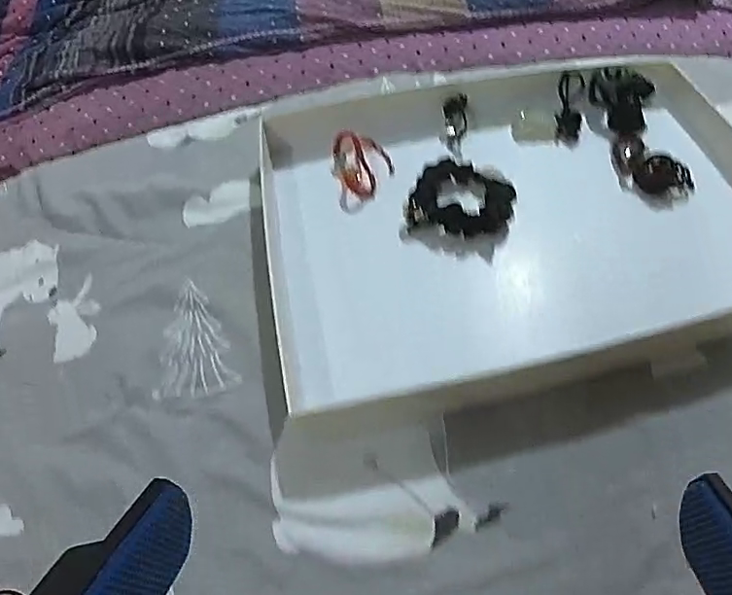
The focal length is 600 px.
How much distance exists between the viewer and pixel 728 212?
13.89 inches

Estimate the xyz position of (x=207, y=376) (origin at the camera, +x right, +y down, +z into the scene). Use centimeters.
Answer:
(-8.8, 4.3, 32.4)

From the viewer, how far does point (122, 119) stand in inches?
41.10

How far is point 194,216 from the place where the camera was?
0.40m

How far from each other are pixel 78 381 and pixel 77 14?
4.450 feet

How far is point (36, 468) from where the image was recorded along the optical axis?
0.976 ft

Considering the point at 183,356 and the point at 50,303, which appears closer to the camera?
the point at 183,356

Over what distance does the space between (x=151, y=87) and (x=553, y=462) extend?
1.06 m

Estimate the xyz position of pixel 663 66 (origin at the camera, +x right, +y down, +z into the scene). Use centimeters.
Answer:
(23.2, -18.8, 41.2)

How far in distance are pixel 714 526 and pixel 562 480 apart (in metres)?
0.18

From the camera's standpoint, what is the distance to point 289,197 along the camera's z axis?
0.40 m

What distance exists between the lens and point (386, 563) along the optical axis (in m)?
0.25

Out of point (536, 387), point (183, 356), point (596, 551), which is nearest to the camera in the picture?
point (596, 551)

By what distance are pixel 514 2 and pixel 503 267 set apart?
0.88m

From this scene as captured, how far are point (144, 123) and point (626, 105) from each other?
2.961 feet

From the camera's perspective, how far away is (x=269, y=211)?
361mm

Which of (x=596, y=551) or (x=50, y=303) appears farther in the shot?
(x=50, y=303)

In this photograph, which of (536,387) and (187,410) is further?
(187,410)

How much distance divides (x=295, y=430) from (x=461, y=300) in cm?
11.7

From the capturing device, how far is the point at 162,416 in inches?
12.24

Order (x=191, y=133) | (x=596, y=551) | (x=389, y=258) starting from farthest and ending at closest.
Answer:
1. (x=191, y=133)
2. (x=389, y=258)
3. (x=596, y=551)

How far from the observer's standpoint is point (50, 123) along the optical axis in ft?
3.48

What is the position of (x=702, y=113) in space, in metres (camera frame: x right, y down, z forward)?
(0.250, -0.143, 0.388)
